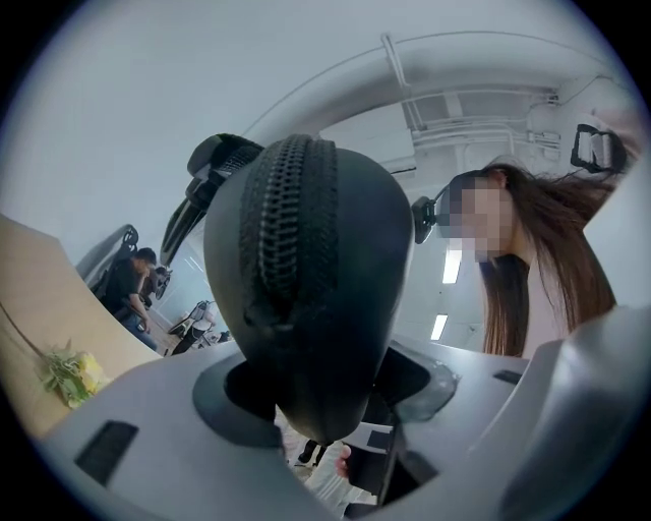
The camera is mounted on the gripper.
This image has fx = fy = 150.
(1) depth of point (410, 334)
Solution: ~404.6 cm
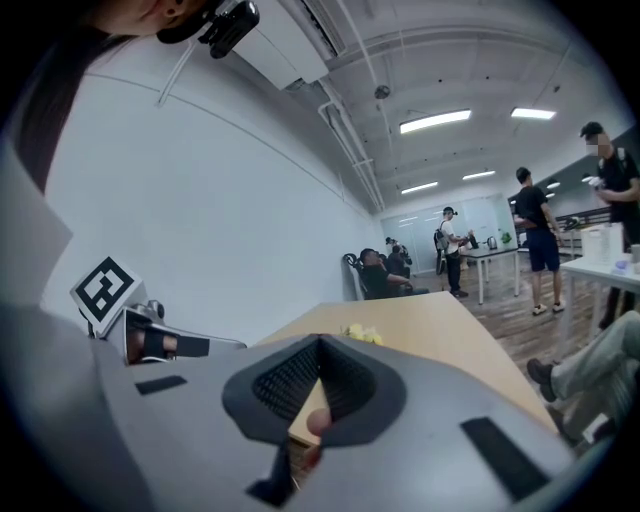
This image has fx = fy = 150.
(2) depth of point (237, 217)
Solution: ~77.2 cm
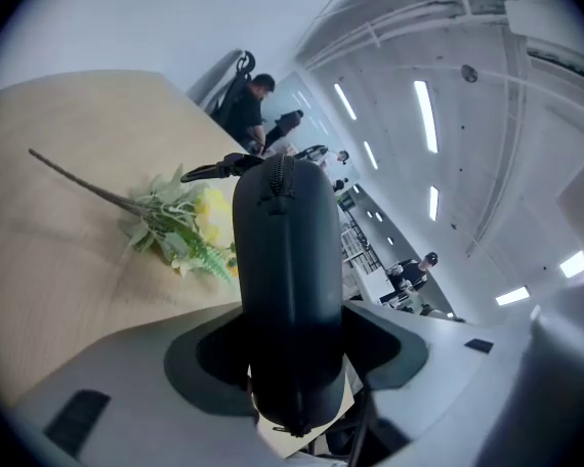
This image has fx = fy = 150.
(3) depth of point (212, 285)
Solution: ~23.7 cm
